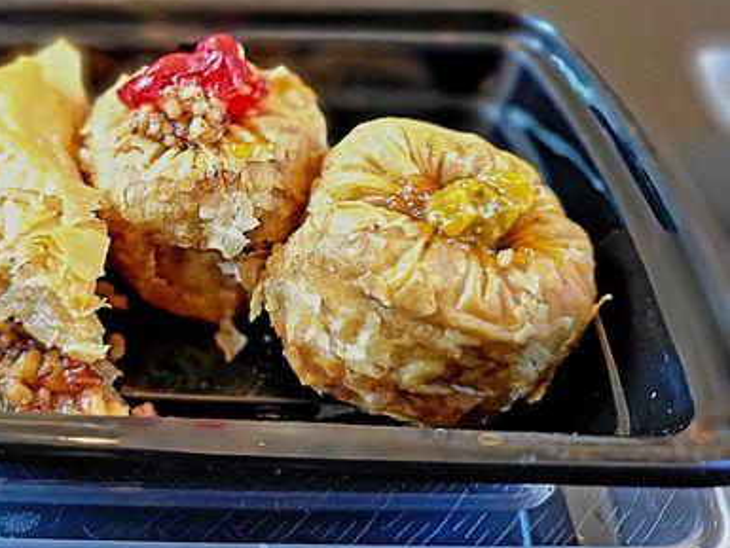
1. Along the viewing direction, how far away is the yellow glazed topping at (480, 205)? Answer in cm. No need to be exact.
26 centimetres
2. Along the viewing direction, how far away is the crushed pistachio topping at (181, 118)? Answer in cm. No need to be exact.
28 centimetres
